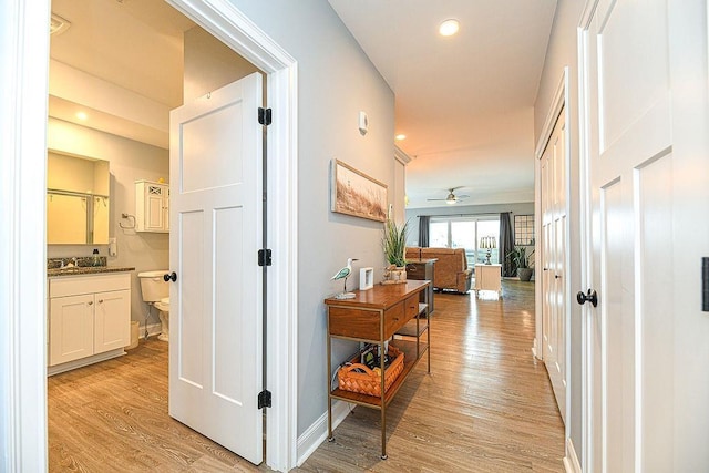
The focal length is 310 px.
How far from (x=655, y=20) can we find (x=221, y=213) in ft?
5.89

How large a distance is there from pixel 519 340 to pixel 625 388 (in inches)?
117

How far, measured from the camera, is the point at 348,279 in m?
2.13

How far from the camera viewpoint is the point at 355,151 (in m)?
2.22

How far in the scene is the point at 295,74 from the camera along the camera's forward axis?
158 cm

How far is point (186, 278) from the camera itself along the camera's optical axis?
186 centimetres

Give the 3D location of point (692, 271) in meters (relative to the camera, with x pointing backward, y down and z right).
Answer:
(-0.57, 0.07, 0.63)

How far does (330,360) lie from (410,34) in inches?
89.5

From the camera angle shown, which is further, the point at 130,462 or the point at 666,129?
the point at 130,462

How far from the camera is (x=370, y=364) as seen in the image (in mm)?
2027

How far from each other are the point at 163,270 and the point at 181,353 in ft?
7.90

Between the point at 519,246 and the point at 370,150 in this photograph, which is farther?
the point at 519,246

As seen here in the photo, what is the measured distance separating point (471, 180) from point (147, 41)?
263 inches

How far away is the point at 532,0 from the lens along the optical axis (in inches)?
73.3

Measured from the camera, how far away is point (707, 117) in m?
0.53

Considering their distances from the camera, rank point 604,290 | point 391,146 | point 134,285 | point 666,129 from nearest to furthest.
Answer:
point 666,129 → point 604,290 → point 391,146 → point 134,285

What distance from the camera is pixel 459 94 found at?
3113mm

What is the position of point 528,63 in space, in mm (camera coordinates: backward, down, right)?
(-2549, -1428, 1442)

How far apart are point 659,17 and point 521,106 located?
3091mm

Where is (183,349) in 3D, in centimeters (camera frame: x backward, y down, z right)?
(-188, 69, -105)

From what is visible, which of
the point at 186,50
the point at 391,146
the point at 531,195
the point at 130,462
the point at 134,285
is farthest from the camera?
the point at 531,195

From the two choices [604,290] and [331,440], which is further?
[331,440]

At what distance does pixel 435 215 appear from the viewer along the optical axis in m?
11.1
